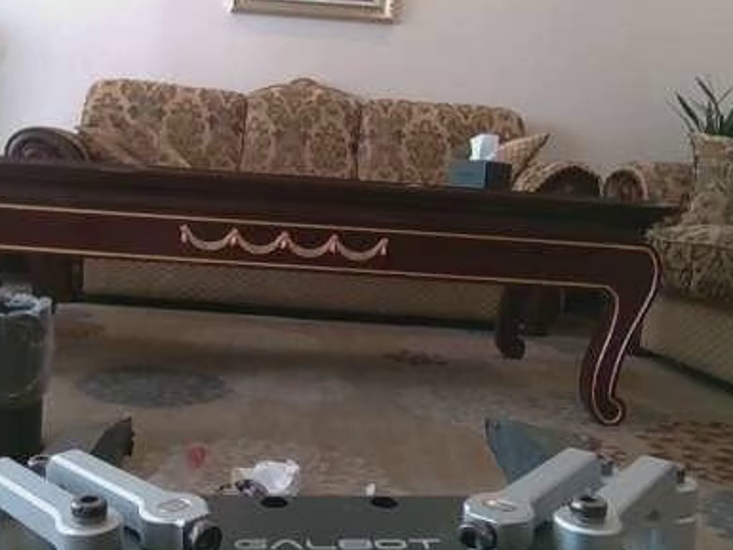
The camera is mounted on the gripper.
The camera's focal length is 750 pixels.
Q: So how far away from us is point (402, 14) in this picture? Use feet.
A: 12.1 feet
Q: So how far away from us is point (619, 202) in this picture? Use feet.
A: 5.3 feet
Q: So how far away from us is point (425, 73) in this picture? Use feet.
A: 12.3 feet
Q: So how far away from us is point (452, 176) in this picture? Use feet.
A: 6.5 feet
Q: So how far away from us is point (263, 202) in this picture? Use feet.
A: 5.3 feet
Q: So how far away from us is point (398, 438) in this picture? Use feet.
A: 5.0 feet
